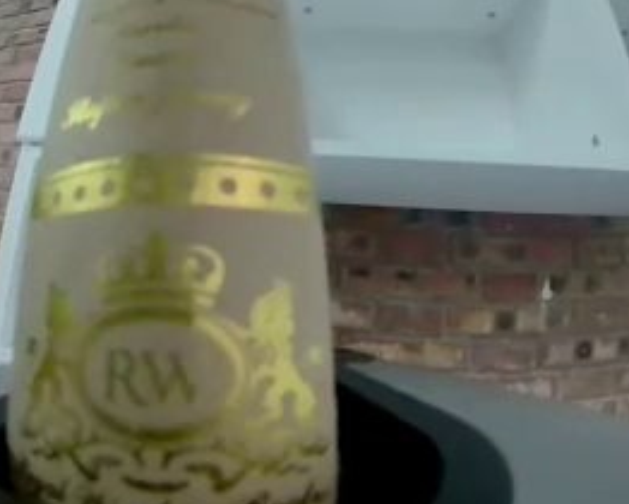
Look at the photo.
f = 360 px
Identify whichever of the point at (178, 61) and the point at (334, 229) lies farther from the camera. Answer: the point at (334, 229)
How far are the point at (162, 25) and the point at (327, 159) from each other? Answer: I'd say 31 cm.
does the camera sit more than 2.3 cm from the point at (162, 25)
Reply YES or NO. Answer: YES
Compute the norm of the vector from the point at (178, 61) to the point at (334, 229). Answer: 60 cm or so.
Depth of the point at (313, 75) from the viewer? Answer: Looks like 59 cm.
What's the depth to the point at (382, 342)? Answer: Close to 65 cm.
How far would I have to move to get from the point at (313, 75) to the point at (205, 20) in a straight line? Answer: Around 59 cm, point to point.
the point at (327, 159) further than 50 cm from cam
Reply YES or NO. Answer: NO
